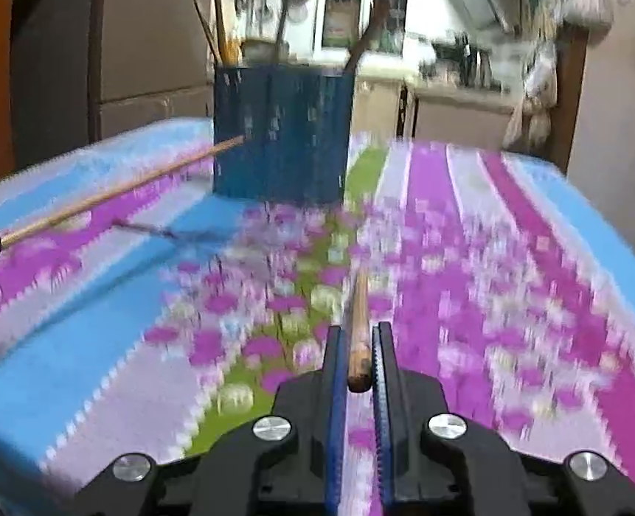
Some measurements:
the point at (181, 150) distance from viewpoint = 66.3 cm.
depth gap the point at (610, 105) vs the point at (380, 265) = 98.2 cm.
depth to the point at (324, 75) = 40.2 cm.
